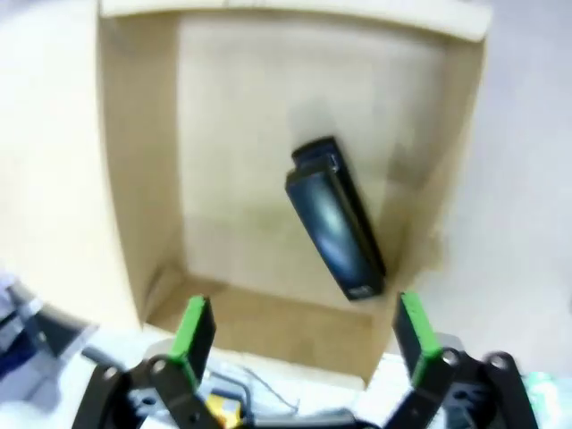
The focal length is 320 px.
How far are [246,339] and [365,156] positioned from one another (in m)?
0.16

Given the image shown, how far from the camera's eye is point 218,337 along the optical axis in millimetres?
241

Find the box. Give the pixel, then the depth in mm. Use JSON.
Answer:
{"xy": [135, 197], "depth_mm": 207}

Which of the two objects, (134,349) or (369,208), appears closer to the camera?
(369,208)

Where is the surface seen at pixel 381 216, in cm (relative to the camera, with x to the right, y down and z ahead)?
(7.1, -0.3, 23.7)

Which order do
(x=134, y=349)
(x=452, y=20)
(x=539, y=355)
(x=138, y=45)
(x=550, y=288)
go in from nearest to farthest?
(x=452, y=20) → (x=138, y=45) → (x=550, y=288) → (x=539, y=355) → (x=134, y=349)

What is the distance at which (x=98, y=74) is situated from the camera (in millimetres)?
144

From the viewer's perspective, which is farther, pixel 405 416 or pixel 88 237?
pixel 88 237

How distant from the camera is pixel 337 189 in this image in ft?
0.60

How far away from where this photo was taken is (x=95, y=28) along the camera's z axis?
0.13m

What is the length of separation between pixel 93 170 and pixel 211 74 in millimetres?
106

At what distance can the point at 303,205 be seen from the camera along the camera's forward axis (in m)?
0.19

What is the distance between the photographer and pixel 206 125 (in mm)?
234

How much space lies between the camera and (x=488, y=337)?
0.27 metres

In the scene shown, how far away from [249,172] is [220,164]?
24 millimetres

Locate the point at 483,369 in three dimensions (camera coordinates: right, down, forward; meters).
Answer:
(0.063, 0.047, 0.083)

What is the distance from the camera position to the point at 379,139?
213mm

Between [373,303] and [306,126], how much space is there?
0.522 ft
